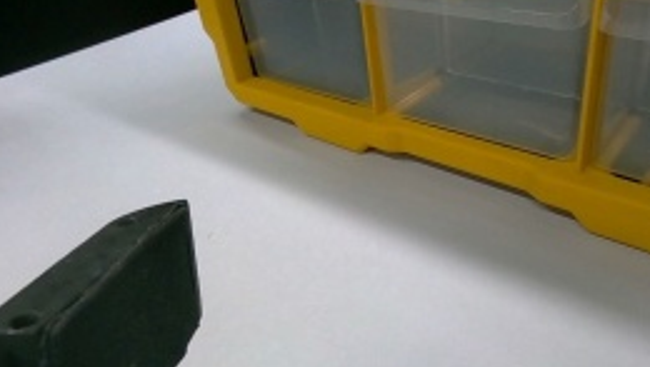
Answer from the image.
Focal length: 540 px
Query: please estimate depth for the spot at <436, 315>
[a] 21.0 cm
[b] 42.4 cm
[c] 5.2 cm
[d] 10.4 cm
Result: [a] 21.0 cm
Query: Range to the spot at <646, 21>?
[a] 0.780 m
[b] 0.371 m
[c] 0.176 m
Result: [c] 0.176 m
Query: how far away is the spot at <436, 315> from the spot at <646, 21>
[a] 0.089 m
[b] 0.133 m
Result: [b] 0.133 m
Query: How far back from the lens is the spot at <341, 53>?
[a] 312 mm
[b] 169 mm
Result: [a] 312 mm
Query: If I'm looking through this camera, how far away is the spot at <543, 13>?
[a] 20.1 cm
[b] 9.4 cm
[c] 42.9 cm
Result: [a] 20.1 cm
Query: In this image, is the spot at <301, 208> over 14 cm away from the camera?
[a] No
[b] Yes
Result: [b] Yes
